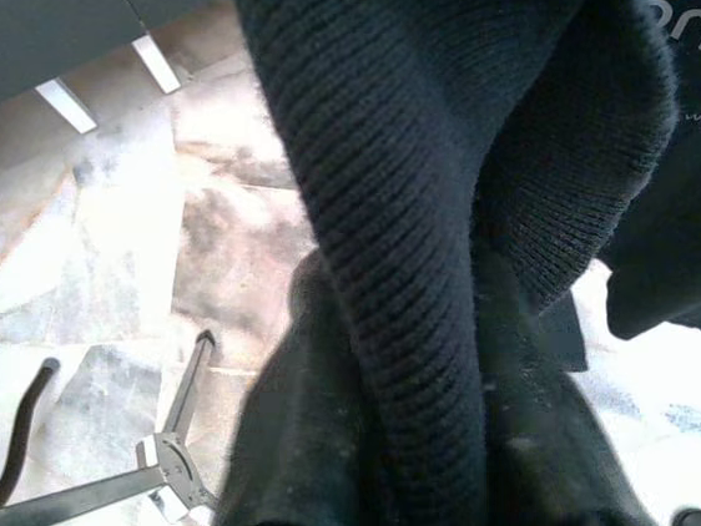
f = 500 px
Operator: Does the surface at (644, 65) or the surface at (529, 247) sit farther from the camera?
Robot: The surface at (529, 247).
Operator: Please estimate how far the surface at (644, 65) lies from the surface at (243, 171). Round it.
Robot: Roughly 92 centimeters.
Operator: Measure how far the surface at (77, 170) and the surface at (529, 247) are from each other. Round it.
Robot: Roughly 109 centimeters.
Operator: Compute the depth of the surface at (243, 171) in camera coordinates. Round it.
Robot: Roughly 94 centimeters.
